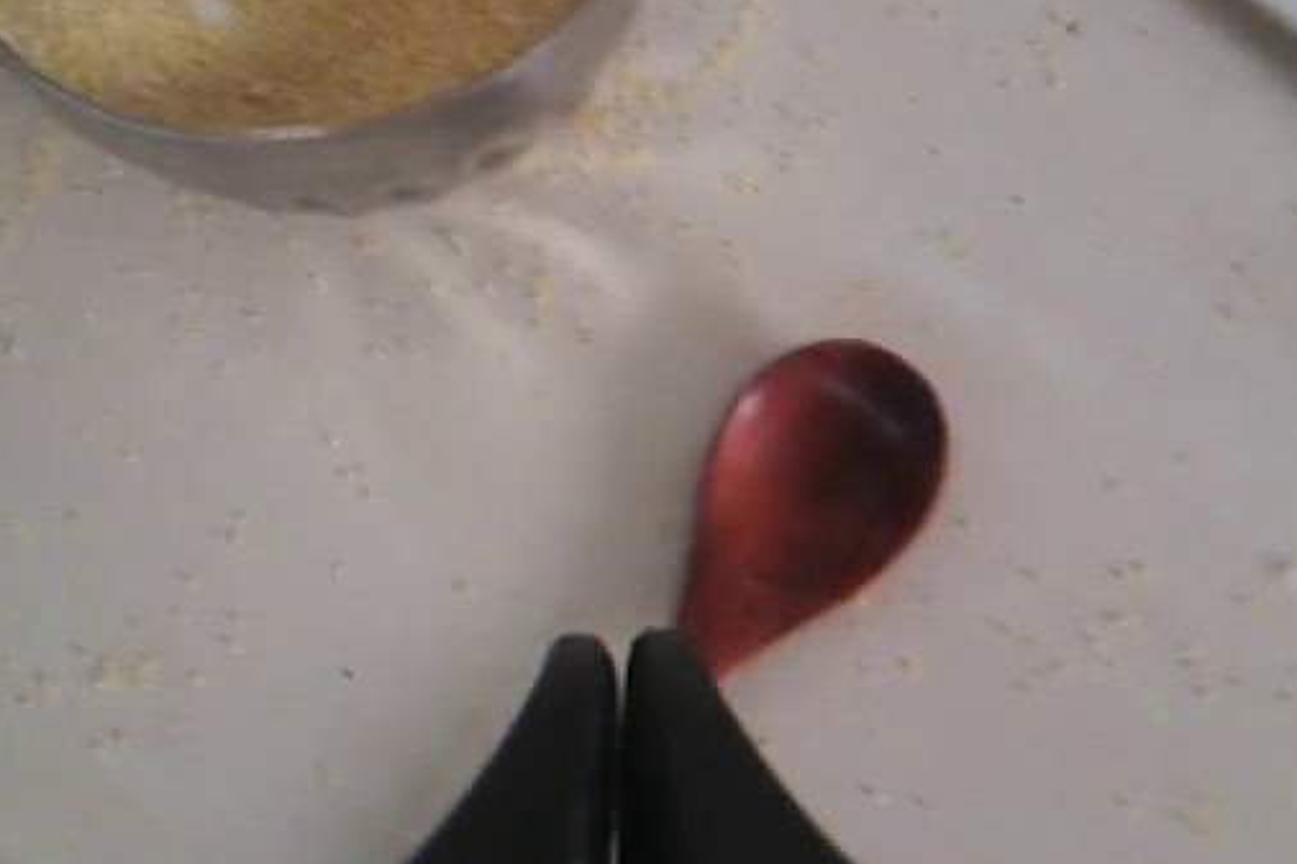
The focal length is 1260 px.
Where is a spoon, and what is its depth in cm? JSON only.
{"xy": [826, 465], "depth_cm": 25.1}
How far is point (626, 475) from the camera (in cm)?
25.8
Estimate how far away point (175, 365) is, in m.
0.274
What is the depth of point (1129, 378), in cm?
26.0
